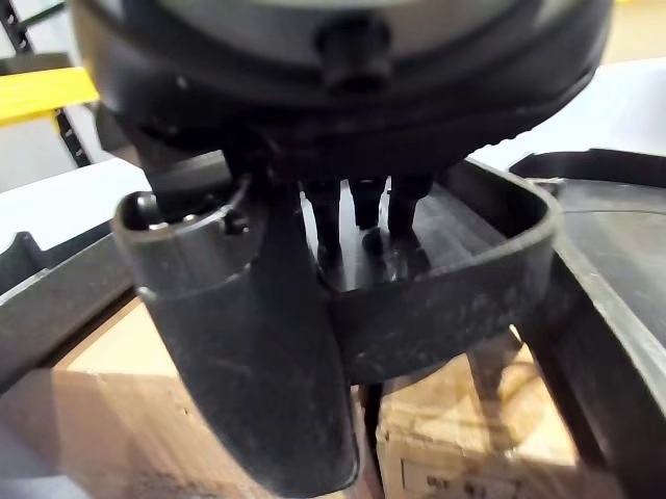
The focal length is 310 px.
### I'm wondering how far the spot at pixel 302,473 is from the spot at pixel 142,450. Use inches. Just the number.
3.5

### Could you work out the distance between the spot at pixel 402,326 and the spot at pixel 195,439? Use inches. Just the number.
3.7

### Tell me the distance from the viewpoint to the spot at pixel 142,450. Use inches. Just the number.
5.0

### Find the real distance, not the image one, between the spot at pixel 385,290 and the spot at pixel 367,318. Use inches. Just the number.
0.3

